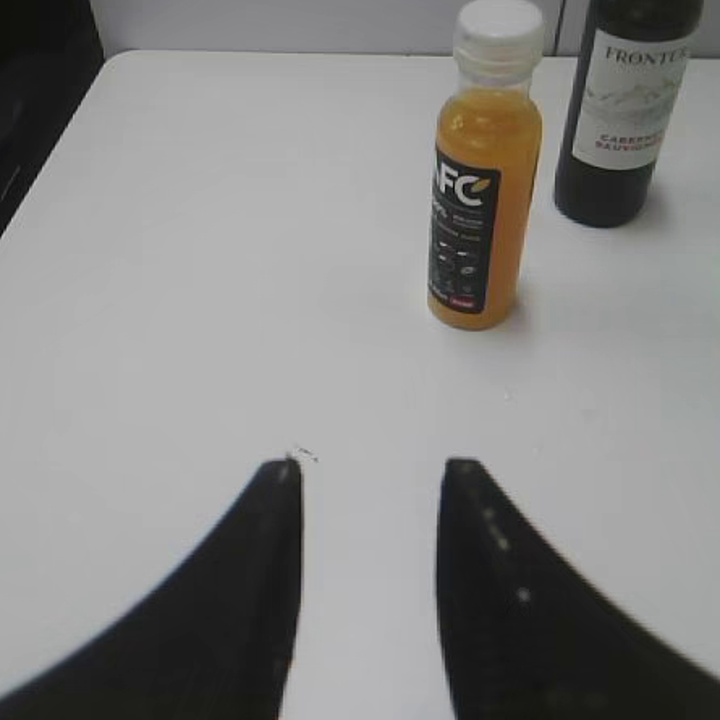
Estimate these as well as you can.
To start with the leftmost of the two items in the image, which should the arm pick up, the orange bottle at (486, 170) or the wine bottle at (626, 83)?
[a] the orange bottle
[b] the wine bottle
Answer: [a]
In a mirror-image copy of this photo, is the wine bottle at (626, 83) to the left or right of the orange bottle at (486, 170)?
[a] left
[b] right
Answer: [a]
